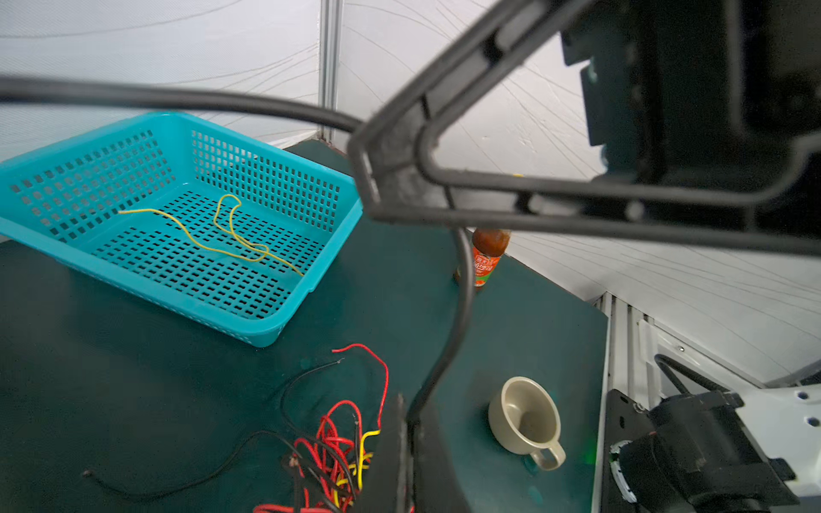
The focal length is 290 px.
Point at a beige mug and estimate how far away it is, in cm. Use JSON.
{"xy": [523, 414], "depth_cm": 34.4}
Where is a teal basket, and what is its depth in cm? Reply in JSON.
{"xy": [166, 161], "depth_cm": 45.3}
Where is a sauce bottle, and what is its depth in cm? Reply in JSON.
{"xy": [488, 252], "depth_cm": 41.7}
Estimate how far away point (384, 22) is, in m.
0.549
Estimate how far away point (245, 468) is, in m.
0.264
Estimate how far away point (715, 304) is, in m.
0.473
